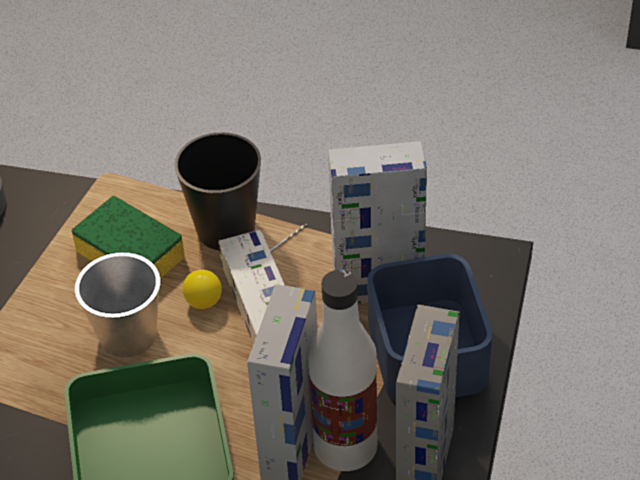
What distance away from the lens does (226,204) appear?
59.16 inches

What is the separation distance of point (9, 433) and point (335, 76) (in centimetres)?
149.0

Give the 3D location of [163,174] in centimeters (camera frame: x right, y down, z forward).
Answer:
(-27.8, -11.6, 261.9)

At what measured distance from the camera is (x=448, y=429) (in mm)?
1351

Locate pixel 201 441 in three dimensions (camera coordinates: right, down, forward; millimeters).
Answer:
(-112, 191, 1397)

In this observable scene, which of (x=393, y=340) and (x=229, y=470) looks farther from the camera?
(x=393, y=340)

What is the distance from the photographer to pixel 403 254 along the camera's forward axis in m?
1.46

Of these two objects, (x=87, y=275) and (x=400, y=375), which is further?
(x=87, y=275)

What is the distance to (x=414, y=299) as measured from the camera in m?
1.50

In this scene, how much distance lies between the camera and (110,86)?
278.6 cm

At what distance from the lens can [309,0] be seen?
2943 millimetres

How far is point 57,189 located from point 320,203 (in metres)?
0.96

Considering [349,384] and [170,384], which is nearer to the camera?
[349,384]

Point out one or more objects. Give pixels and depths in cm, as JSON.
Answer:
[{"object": "bottle", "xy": [343, 379], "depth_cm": 127.1}, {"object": "cup", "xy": [120, 294], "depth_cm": 149.2}]

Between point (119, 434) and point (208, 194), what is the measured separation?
258 millimetres

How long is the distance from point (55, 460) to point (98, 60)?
1.56m

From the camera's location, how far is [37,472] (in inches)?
54.49

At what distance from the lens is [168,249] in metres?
1.53
